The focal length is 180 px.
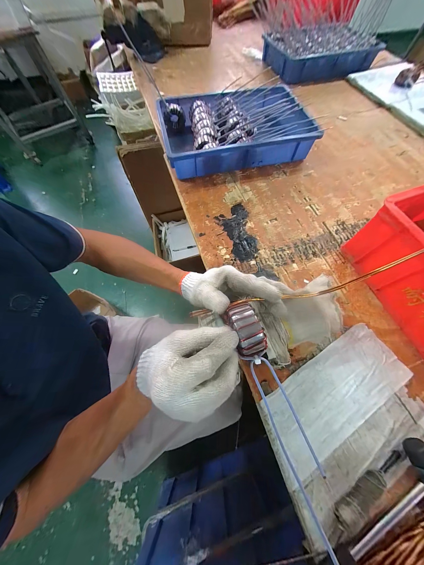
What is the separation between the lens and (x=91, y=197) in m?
1.559

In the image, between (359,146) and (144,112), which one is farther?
(144,112)

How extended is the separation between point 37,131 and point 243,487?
9.917 feet

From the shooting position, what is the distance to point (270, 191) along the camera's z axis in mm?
526

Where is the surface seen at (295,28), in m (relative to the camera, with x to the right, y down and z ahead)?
(0.362, -1.096, 0.793)

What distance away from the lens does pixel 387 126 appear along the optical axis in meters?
0.692

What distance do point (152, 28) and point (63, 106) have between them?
1.519 m

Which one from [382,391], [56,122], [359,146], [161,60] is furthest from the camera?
[56,122]

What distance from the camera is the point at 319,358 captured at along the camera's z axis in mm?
353

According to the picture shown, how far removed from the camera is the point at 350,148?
0.628 metres

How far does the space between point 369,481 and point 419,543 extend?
0.091 m

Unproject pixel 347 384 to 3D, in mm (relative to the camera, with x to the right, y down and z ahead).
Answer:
(248, 186, 336)

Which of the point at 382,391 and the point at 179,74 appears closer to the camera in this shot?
the point at 382,391

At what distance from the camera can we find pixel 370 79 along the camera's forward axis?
2.634ft

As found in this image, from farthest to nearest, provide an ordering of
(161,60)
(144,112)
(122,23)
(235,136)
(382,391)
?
(144,112)
(161,60)
(122,23)
(235,136)
(382,391)

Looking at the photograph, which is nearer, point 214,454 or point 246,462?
point 246,462

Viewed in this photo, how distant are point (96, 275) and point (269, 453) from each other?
1393 mm

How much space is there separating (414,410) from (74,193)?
7.222 ft

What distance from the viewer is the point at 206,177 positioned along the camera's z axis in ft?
1.779

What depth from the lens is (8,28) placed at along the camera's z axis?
1037mm

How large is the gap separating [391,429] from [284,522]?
14.29 inches

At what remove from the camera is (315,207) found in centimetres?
51.2

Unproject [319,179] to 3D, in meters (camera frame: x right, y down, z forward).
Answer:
(0.326, -0.312, 0.558)
